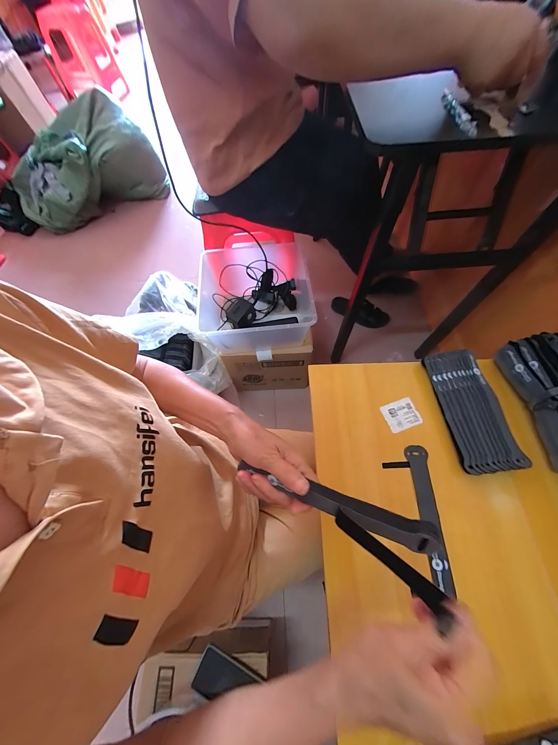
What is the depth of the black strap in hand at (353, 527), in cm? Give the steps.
Opposite edges: (242, 460), (451, 629)
Actual span ≈ 26.1 cm
Apparent span = √((451 - 242)² + (629 - 460)²) = 269 px
Focal length ≈ 250 px
Distance = focal length × actual span / apparent span = 250 × 26.1 / 269 = 24.3 cm
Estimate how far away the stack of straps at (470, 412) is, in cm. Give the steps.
Opposite edges: (438, 354), (500, 472)
Actual span ≈ 22.3 cm
Apparent span = √((500 - 438)² + (472 - 354)²) = 133 px
Distance = focal length × actual span / apparent span = 250 × 22.3 / 133 = 41.9 cm
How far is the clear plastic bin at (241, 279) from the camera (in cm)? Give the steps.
Opposite edges: (196, 310), (316, 310)
Actual span ≈ 36.0 cm
Apparent span = 316 - 196 = 120 px
Distance = focal length × actual span / apparent span = 250 × 36.0 / 120 = 75.0 cm
